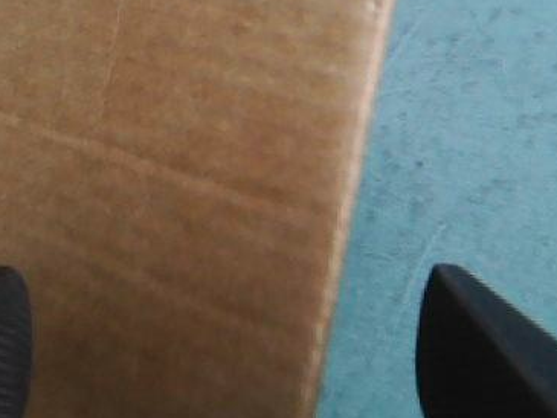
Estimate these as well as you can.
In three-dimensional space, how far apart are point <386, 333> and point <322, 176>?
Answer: 0.128 m
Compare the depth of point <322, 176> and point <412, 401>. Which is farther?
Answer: point <412, 401>
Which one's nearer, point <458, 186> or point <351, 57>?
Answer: point <351, 57>
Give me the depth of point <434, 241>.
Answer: 0.219 m
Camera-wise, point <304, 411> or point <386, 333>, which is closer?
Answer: point <304, 411>
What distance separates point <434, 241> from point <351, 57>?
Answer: 0.129 m
